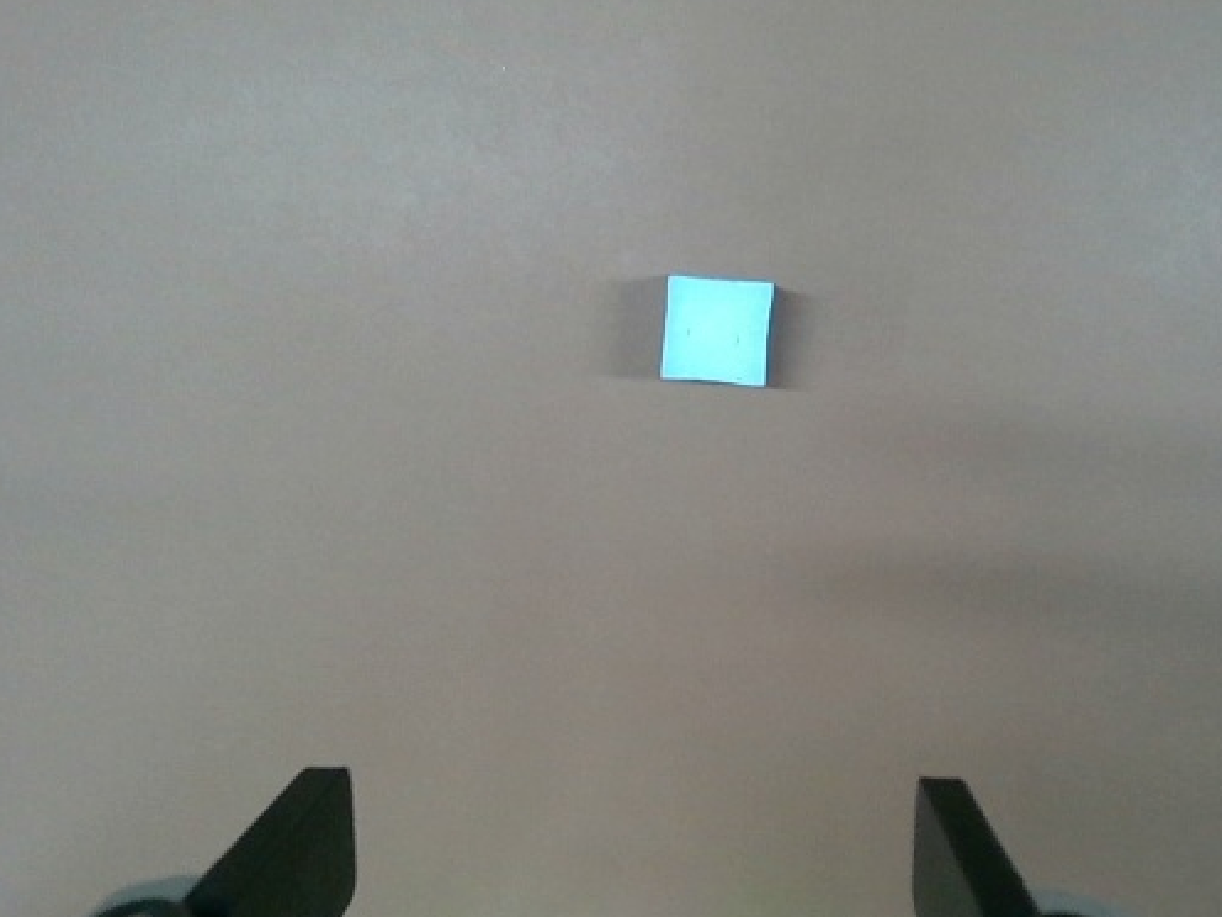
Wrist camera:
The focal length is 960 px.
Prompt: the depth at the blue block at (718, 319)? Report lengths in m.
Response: 0.555 m

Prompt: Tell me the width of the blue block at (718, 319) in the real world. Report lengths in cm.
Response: 5.9 cm

